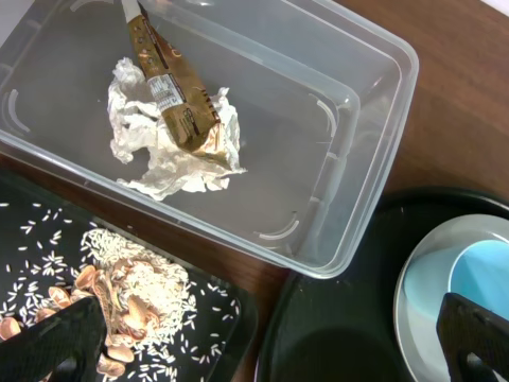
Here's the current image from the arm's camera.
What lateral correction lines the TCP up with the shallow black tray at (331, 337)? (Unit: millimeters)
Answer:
From here, 51 millimeters right.
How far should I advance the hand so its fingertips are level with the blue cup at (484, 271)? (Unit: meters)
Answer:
0.157 meters from the fingertips.
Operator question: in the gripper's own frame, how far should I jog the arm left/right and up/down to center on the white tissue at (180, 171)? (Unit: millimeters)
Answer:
The gripper should go 71 millimeters left and 30 millimeters down.
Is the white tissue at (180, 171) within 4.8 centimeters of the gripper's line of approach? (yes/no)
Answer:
no
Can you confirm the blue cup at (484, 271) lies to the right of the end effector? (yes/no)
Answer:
yes
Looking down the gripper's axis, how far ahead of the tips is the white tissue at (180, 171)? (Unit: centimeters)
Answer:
It's 17.2 centimeters.
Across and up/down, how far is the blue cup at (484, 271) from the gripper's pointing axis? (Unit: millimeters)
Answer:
To line the gripper up with the blue cup at (484, 271) in its own frame, it should move 175 millimeters right and 113 millimeters down.
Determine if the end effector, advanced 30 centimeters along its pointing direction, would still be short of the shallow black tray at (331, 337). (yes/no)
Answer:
no
